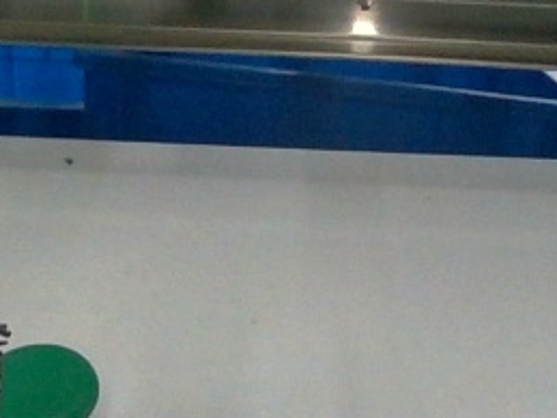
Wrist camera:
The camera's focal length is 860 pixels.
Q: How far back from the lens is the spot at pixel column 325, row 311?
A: Roughly 40.2 centimeters
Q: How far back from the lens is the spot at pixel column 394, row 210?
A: Roughly 46.9 centimeters
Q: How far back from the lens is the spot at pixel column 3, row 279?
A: Roughly 41.0 centimeters
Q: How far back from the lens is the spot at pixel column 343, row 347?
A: Roughly 38.3 centimeters
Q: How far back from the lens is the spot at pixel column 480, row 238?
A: Roughly 45.3 centimeters
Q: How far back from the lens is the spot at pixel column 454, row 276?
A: Roughly 42.6 centimeters
